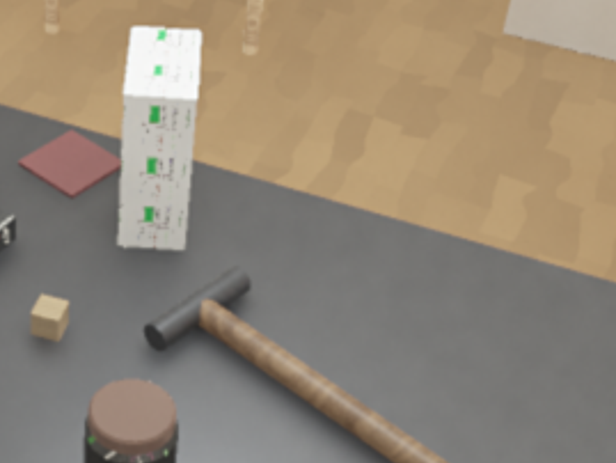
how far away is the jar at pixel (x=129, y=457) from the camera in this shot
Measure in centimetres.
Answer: 100
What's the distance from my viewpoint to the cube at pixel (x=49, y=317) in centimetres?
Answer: 119
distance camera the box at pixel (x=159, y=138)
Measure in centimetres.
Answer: 123
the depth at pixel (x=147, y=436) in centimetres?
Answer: 100
